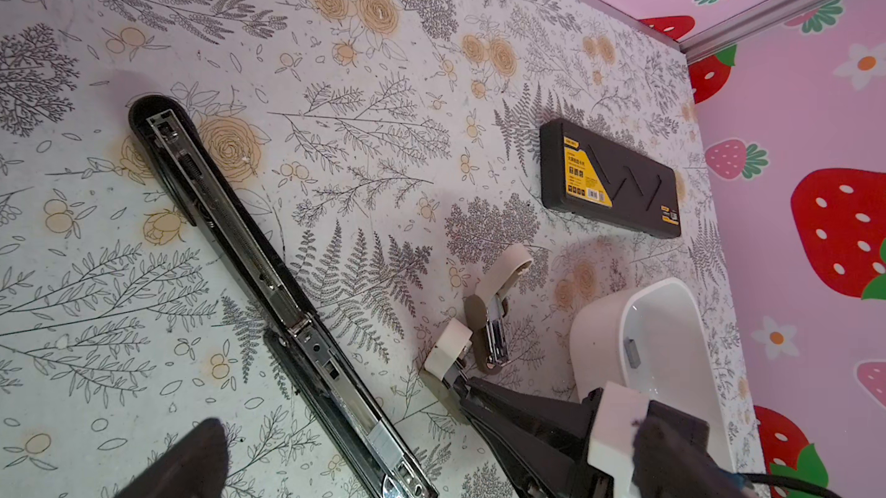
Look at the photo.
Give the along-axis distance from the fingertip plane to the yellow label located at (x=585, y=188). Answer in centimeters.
33.6 centimeters

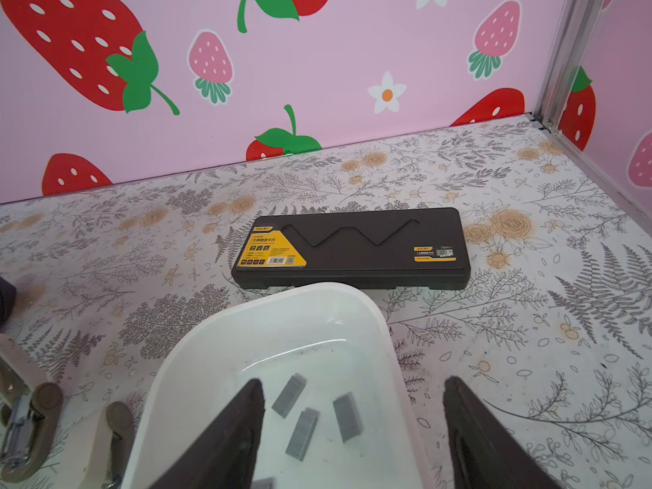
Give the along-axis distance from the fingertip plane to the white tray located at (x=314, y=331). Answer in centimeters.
11.8 centimeters

